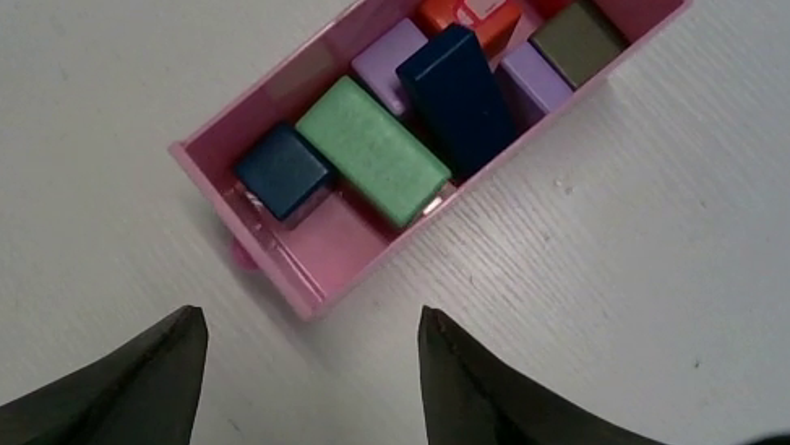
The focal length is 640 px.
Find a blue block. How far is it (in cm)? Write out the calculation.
Position in the image: (451, 85)
Edge pixels: (423, 121), (495, 81)
Span in pixels = sqrt((495 - 423)**2 + (121 - 81)**2) = 82 px
Physical span ~ 3.2 cm
Distance = focal length * physical span / span in pixels = 640 * 3.2 / 82 = 25.0 cm
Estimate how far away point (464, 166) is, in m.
0.256
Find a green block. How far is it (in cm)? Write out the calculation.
Position in the image: (386, 163)
Edge pixels: (348, 179), (399, 124)
Span in pixels = sqrt((399 - 348)**2 + (179 - 124)**2) = 75 px
Physical span ~ 2.9 cm
Distance = focal length * physical span / span in pixels = 640 * 2.9 / 75 = 24.7 cm
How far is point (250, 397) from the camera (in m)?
0.277
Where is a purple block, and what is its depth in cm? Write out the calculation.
Position in the image: (537, 90)
Edge pixels: (509, 100), (550, 66)
Span in pixels = sqrt((550 - 509)**2 + (100 - 66)**2) = 53 px
Physical span ~ 2.0 cm
Distance = focal length * physical span / span in pixels = 640 * 2.0 / 53 = 24.2 cm
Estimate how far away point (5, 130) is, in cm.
29.3
